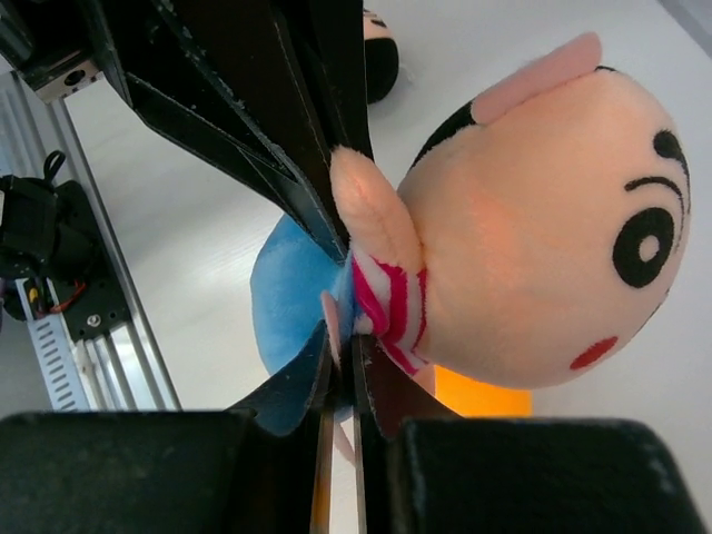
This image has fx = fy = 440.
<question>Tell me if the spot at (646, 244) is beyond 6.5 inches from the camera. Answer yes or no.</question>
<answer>No.</answer>
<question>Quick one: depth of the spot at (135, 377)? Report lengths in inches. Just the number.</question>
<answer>18.9</answer>
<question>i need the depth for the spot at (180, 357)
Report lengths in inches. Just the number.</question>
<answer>18.9</answer>
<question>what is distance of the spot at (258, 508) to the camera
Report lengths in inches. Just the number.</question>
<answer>1.5</answer>
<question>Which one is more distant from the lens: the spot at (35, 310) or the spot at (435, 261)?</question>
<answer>spot at (35, 310)</answer>
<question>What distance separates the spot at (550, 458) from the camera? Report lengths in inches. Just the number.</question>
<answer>1.3</answer>
